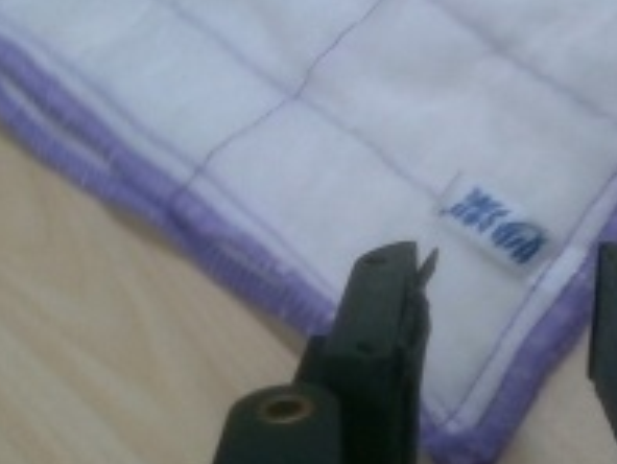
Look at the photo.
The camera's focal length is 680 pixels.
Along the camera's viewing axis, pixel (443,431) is 14 cm out.
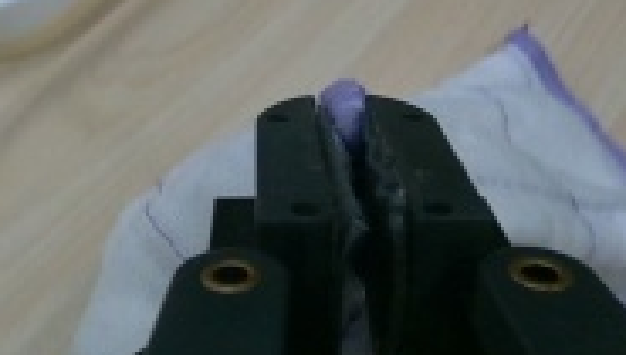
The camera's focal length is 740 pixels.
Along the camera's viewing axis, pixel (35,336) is 19 cm out.
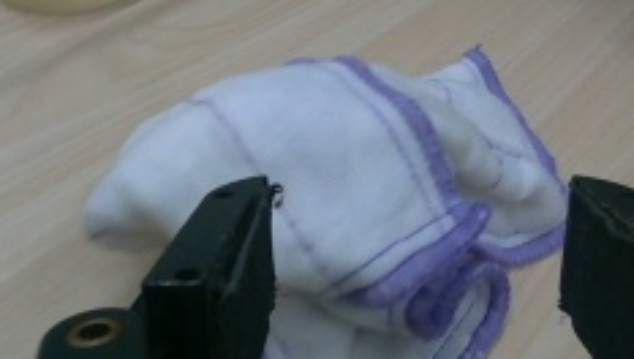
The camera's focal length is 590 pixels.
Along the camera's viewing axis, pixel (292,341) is 16 cm out.
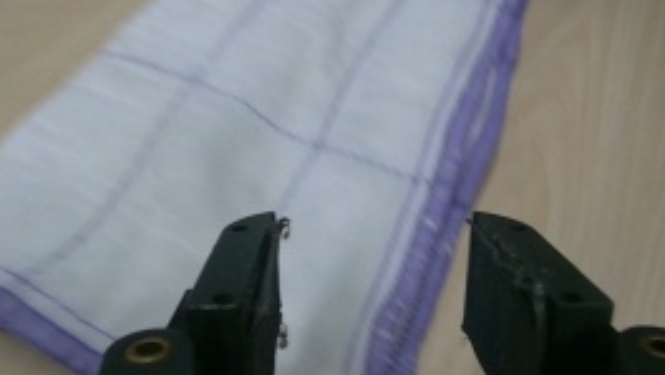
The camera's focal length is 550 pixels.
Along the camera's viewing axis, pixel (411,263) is 16 cm out.
